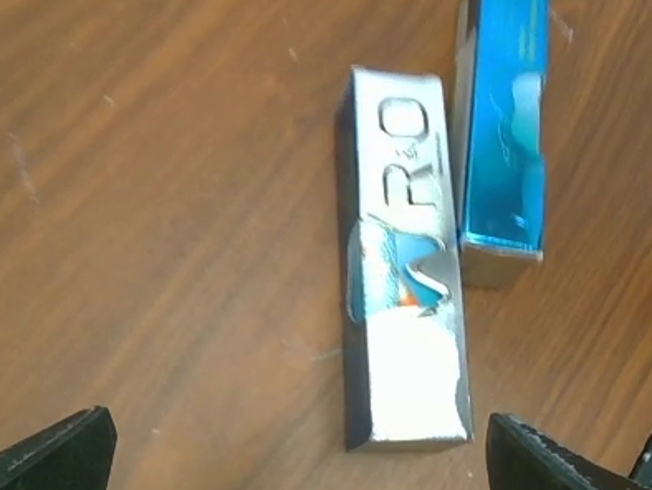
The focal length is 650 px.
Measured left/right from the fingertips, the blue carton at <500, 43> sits 3.8 in to the right.
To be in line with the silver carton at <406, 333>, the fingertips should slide 1.6 in to the right.
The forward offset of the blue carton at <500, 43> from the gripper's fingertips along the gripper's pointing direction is 9.9 in.
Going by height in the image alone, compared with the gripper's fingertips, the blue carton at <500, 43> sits higher.
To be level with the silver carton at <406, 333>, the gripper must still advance 4.2 in.
